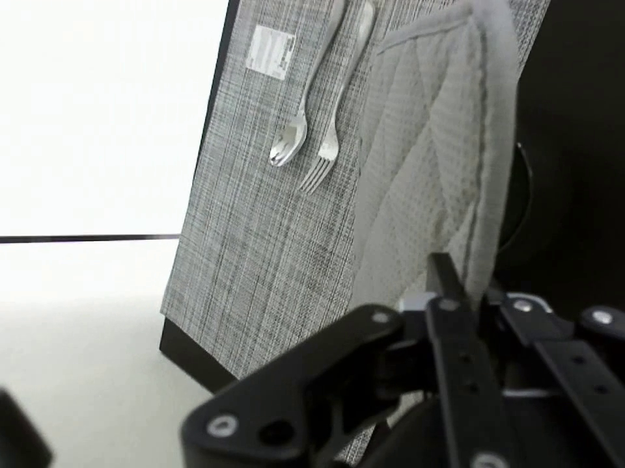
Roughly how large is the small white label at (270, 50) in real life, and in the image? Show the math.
Actual size ≈ 4.5 cm
Endpoints: (264, 73), (277, 30)
Size in the image = √((277 - 264)² + (73 - 30)²) = 45 px
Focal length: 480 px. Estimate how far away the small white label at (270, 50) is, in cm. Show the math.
Distance = focal length · actual size / size in the image = 480 · 4.5 / 45 = 48.0 cm
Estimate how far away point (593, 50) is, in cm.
32.7
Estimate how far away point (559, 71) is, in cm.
34.0
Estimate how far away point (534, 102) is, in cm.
35.1
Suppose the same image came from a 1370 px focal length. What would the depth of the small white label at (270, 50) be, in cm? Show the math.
Distance = focal length · actual size / size in the image = 1370 · 4.5 / 45 = 137.0 cm
